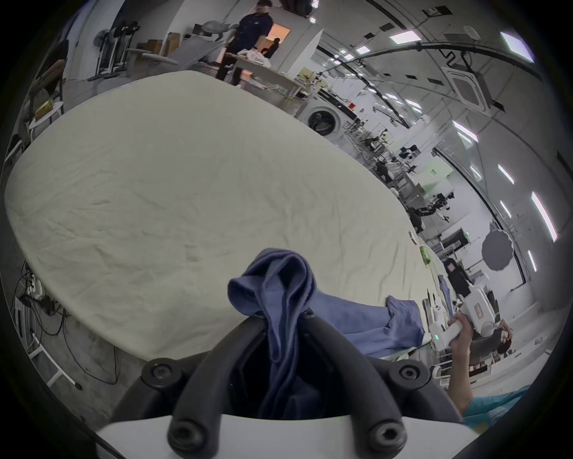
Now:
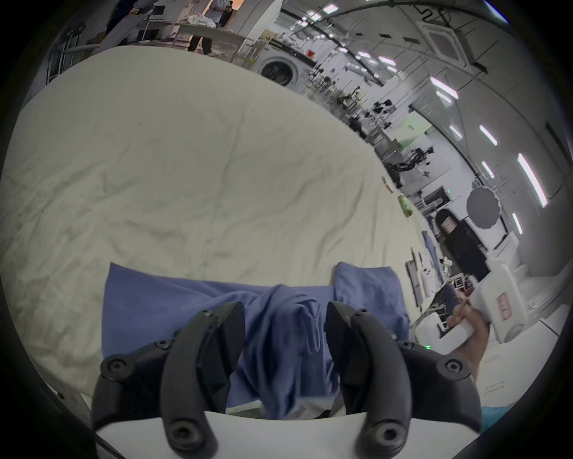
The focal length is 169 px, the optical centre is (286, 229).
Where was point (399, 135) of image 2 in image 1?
[422, 180]
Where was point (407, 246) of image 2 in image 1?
[424, 288]
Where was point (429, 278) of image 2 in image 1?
[440, 313]
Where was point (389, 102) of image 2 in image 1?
[414, 147]
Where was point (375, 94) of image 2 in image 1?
[401, 137]
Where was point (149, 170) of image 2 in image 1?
[309, 237]
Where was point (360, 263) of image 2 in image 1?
[396, 297]
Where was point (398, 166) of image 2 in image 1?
[420, 211]
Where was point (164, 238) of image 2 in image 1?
[327, 279]
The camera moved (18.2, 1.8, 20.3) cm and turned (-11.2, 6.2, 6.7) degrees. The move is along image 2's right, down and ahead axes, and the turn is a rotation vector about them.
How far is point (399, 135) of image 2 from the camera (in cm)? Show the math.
Same point in image 1: (422, 180)
Lens distortion: too large to triangulate
Estimated depth ~ 404.8 cm
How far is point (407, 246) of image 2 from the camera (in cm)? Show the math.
Same point in image 1: (424, 288)
Lens distortion: too large to triangulate
Estimated depth ~ 56.0 cm
